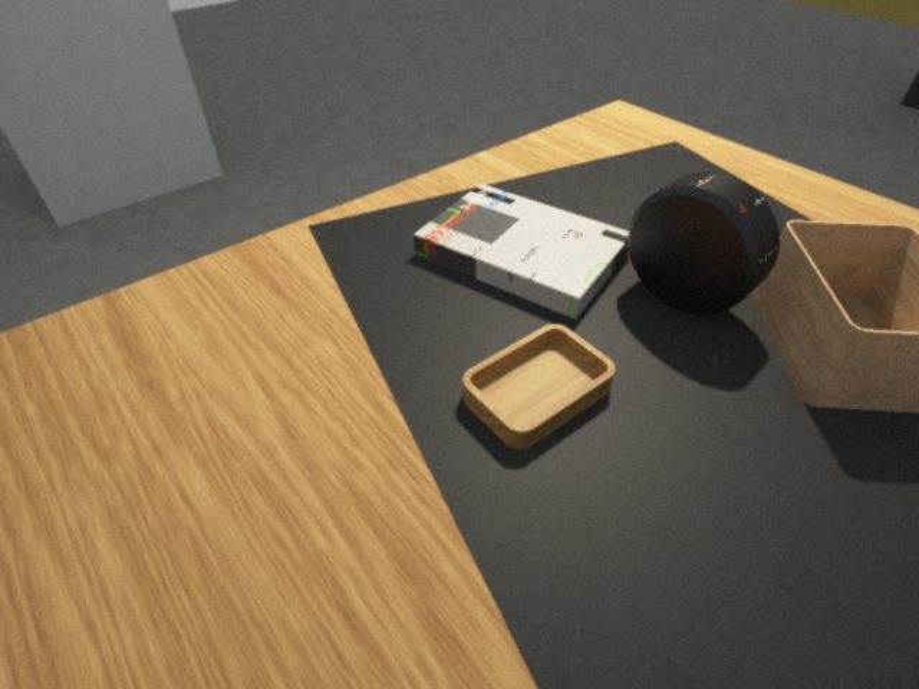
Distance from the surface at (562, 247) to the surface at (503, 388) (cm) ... 12.9
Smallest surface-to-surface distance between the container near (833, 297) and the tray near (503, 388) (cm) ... 10.6
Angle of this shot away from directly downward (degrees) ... 46
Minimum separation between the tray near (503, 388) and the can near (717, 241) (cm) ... 7.7
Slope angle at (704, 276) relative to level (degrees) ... 90
